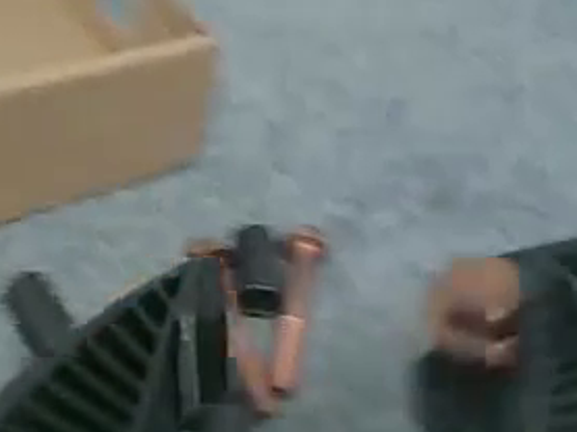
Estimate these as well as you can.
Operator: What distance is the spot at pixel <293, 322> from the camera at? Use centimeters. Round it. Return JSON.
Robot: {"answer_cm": 36}
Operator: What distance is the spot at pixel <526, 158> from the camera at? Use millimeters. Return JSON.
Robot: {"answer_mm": 476}
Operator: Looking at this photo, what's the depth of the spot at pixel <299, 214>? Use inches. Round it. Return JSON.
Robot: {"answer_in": 16}
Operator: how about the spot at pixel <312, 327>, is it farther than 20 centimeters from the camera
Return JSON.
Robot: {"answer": true}
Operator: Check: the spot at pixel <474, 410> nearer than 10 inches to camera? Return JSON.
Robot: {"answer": true}
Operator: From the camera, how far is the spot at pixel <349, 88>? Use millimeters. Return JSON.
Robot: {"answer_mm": 488}
